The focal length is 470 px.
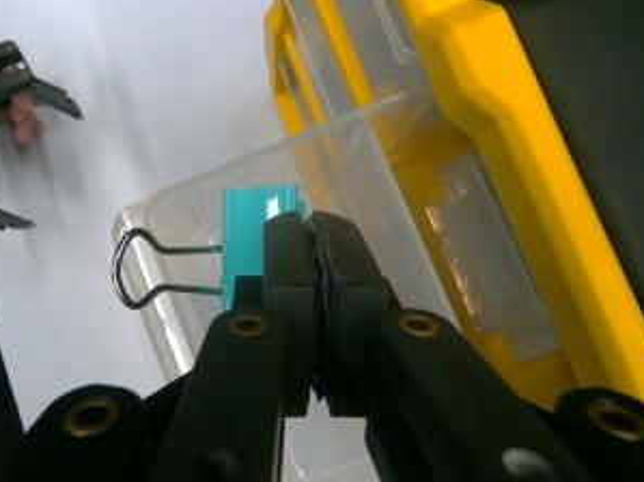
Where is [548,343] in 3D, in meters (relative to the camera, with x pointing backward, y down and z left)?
(-0.208, 0.043, -0.094)

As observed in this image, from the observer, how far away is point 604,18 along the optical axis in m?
0.115

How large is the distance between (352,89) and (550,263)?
13.0 centimetres

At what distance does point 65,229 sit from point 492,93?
1.304ft

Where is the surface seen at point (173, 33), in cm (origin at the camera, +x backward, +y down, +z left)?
(-43.3, -19.9, 14.3)

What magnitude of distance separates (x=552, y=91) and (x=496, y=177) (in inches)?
0.92

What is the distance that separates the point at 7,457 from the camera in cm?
46.5

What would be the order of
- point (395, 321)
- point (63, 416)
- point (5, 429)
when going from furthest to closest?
1. point (5, 429)
2. point (395, 321)
3. point (63, 416)

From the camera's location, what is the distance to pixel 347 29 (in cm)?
21.8

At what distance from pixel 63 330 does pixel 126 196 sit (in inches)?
5.22

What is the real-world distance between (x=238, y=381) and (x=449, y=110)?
0.323 ft

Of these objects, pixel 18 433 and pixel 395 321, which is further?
pixel 18 433

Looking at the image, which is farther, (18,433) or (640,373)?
(18,433)

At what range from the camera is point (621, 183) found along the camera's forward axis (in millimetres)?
113

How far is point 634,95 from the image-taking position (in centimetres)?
11.4

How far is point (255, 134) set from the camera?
43.1 centimetres

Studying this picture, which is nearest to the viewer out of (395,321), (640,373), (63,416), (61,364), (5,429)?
(63,416)

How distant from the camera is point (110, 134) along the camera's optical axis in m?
0.417

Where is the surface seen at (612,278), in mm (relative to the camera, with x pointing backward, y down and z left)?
(-114, 9, -65)

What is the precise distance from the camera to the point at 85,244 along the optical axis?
405mm

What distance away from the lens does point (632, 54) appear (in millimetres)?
114

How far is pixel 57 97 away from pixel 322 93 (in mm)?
225

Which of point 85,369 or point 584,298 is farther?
point 85,369
